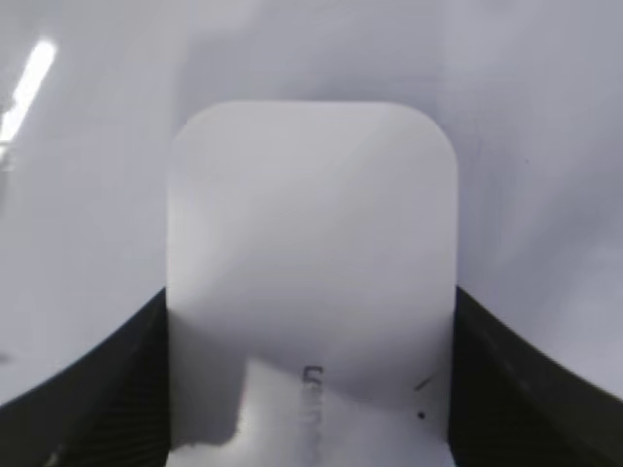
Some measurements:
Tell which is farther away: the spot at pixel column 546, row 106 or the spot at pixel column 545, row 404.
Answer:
The spot at pixel column 546, row 106
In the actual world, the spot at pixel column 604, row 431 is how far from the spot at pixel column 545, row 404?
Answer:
Around 8 mm
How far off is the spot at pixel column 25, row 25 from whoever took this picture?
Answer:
Around 139 mm
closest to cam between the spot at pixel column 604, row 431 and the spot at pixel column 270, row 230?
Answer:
The spot at pixel column 604, row 431
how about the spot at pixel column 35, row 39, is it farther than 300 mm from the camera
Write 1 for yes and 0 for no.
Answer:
0
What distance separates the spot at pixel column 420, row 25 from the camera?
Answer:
Around 139 mm
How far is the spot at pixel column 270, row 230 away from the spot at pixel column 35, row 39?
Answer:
Around 98 mm
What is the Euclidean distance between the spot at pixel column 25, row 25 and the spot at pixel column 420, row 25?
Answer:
Around 114 mm
